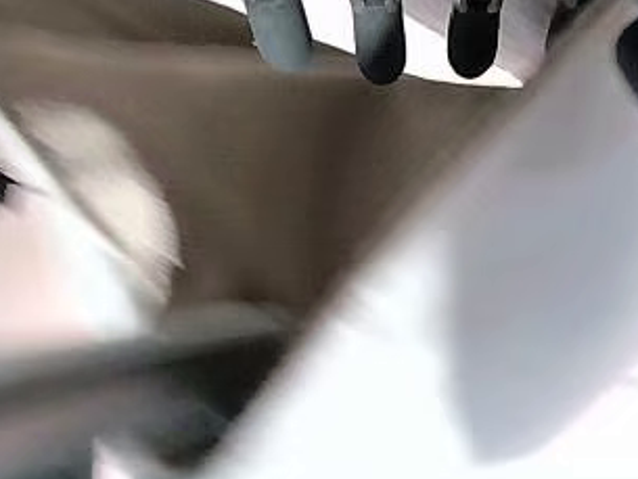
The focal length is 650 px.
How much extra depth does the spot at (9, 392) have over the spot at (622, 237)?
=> 54 mm
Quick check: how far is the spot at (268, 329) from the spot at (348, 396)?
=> 66 mm
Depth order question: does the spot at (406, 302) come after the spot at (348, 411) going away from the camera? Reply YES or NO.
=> NO
